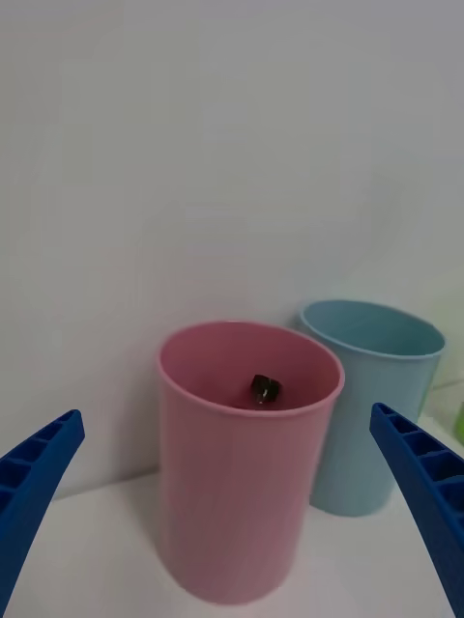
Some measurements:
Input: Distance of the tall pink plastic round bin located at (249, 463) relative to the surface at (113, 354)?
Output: approx. 19.9 centimeters
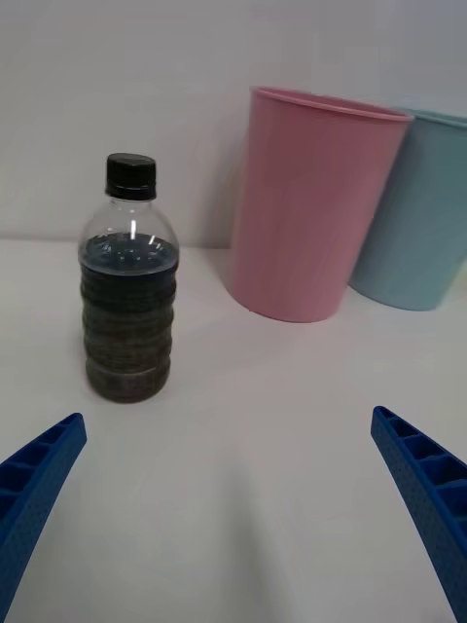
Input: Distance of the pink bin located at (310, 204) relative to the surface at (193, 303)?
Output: approx. 17.3 centimeters
